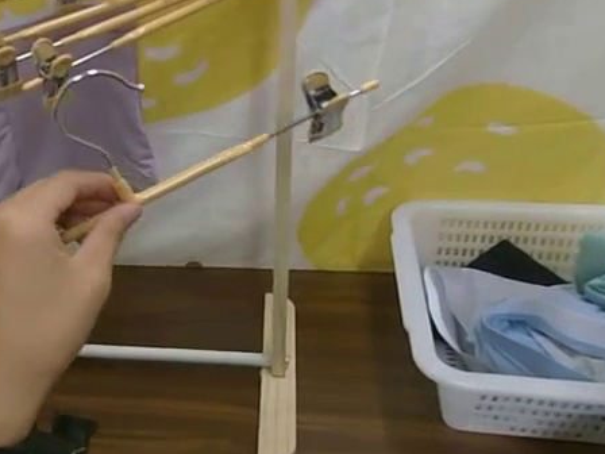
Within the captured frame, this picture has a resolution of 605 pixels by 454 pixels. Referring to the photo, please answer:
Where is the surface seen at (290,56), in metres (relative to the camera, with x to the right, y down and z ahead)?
(-0.011, -0.168, 0.632)

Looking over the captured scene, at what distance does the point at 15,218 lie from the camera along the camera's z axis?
29.9cm

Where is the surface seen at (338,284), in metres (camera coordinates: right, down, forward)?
(0.037, 0.071, 0.806)

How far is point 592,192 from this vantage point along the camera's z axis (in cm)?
76.0

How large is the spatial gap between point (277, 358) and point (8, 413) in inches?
14.41

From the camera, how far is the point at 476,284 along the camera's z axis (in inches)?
29.08

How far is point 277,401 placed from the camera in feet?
2.022

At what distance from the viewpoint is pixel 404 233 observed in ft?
2.300

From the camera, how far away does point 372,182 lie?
0.732m

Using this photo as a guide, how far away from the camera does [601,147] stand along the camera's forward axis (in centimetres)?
73.2

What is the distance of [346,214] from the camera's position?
0.768m

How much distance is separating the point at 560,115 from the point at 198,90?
1.079 ft

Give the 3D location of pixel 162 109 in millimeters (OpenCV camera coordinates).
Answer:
(-132, -124, 649)

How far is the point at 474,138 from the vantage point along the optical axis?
717 millimetres
